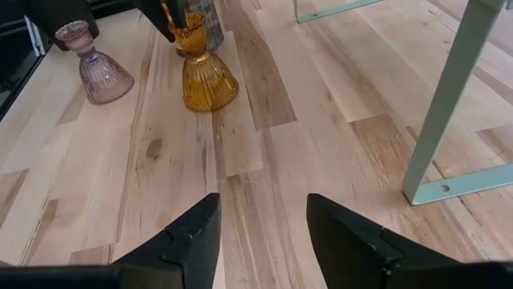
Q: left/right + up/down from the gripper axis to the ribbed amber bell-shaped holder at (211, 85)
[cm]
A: Shift 4.6 cm to the left and 2.1 cm up.
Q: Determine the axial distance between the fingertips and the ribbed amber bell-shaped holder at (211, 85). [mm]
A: Looks like 221 mm.
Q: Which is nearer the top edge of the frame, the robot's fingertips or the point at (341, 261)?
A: The robot's fingertips are closer to the top edge than the point at (341, 261).
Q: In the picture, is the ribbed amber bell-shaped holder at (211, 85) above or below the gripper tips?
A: In the picture, the ribbed amber bell-shaped holder at (211, 85) is above the gripper tips.
